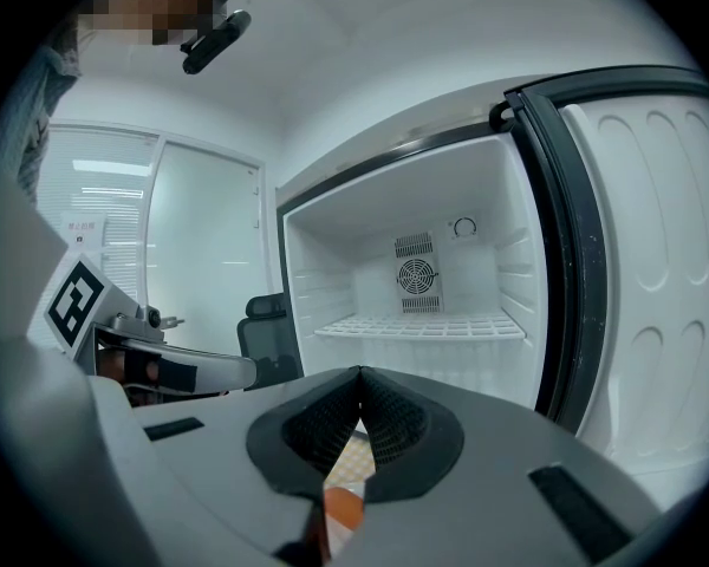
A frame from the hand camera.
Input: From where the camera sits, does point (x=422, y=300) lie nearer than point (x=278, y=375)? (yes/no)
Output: yes
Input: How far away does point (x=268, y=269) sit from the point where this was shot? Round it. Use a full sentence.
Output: Seen from the camera, point (x=268, y=269) lies at a depth of 152 centimetres.
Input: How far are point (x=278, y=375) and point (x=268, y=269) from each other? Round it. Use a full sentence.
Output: The distance of point (x=278, y=375) from point (x=268, y=269) is about 92 centimetres.
